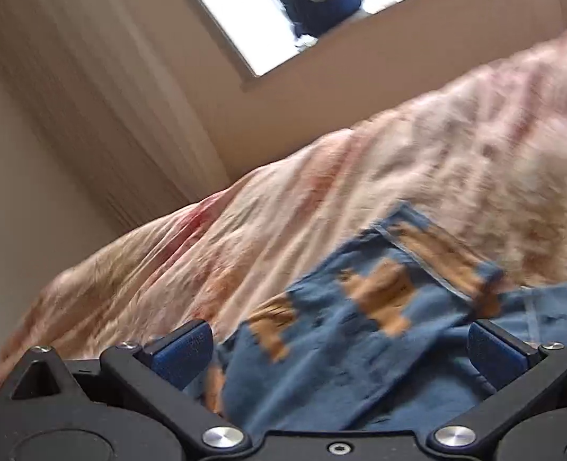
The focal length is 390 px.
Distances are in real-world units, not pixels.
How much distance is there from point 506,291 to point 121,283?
618 mm

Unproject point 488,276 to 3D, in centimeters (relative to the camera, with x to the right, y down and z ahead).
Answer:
(13.3, 3.1, 23.4)

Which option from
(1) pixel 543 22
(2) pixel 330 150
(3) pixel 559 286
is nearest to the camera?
(3) pixel 559 286

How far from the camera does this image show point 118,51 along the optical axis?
1.650 meters

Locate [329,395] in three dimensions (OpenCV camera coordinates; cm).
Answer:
(2.9, 11.4, 25.6)

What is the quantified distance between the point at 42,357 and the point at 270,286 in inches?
12.66

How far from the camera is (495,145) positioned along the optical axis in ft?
0.983

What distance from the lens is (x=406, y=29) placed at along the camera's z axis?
4.532 feet

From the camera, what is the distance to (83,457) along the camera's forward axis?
46mm

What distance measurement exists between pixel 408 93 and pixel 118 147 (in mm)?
1550

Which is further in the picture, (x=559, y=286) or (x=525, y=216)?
(x=525, y=216)

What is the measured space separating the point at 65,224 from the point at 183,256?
206.6 centimetres

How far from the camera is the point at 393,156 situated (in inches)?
16.13

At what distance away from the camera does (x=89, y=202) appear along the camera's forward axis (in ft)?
7.878

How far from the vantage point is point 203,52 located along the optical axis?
67.37 inches

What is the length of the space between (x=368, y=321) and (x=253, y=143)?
174.0 centimetres

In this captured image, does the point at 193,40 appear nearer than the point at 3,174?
Yes

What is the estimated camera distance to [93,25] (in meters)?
1.589

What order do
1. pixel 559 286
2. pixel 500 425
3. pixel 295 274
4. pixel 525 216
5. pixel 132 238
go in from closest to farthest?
1. pixel 500 425
2. pixel 559 286
3. pixel 525 216
4. pixel 295 274
5. pixel 132 238

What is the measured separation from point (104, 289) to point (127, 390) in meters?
0.685

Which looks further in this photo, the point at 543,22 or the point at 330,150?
the point at 543,22

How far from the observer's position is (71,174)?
229.9cm

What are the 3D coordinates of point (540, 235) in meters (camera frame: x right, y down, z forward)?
(0.174, 0.003, 0.229)
